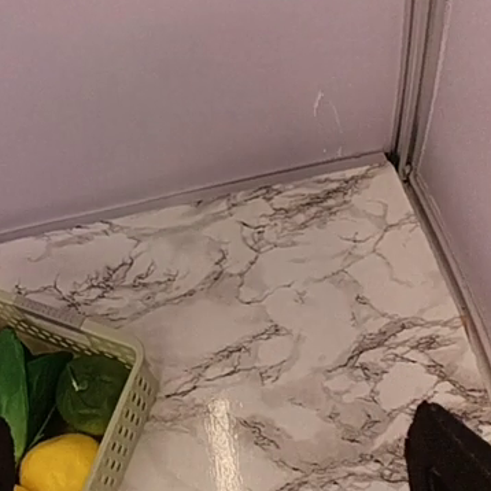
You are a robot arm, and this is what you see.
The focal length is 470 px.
Is it true that advancing the gripper 0.3 m would make its fingertips undershoot the leafy green vegetable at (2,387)? (Y/N)
N
On the screen, which way vertically is the basket at (47,329) from the lemon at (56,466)? Up or down?
up
Quick one: left or right to line the gripper up with the lemon?
left
Based on the image, should the gripper go right or left to line up with the leafy green vegetable?
left
The gripper should back off from the basket at (47,329); which way should it move sideways?
right
